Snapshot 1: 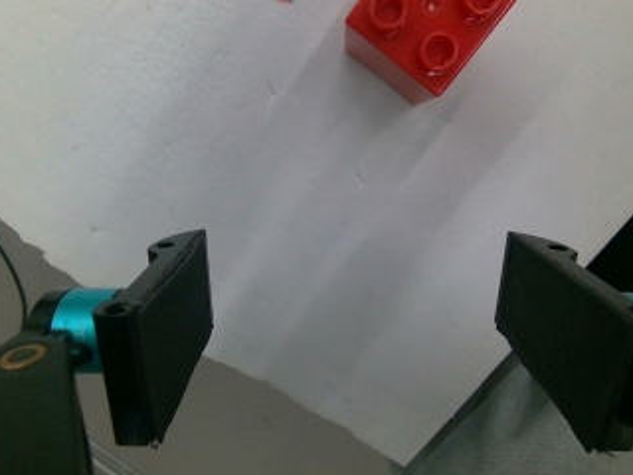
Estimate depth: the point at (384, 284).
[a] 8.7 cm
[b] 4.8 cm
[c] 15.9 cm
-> [c]
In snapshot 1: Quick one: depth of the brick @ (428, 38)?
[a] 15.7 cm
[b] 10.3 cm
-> [b]
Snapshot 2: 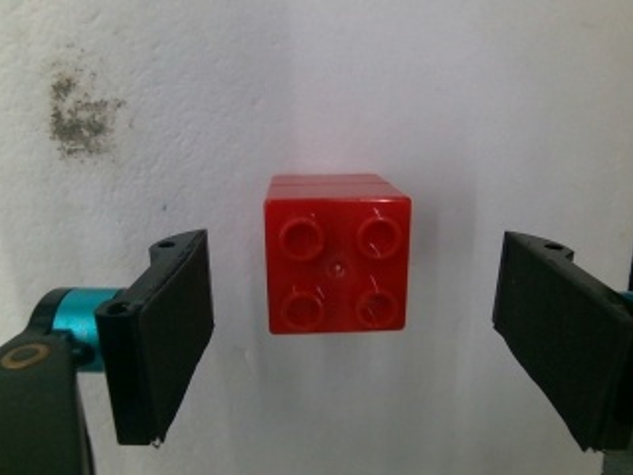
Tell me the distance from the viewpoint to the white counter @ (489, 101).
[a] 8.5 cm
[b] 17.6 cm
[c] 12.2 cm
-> [c]
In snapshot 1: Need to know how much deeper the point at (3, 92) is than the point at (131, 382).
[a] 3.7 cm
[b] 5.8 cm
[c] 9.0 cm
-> [c]
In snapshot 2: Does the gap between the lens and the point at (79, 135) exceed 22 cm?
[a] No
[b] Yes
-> [a]
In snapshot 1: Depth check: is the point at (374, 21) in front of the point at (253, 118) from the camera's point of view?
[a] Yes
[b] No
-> [a]
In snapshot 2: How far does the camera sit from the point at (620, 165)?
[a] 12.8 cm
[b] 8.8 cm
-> [a]
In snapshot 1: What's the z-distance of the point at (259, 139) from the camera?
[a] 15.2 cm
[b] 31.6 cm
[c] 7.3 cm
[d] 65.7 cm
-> [a]
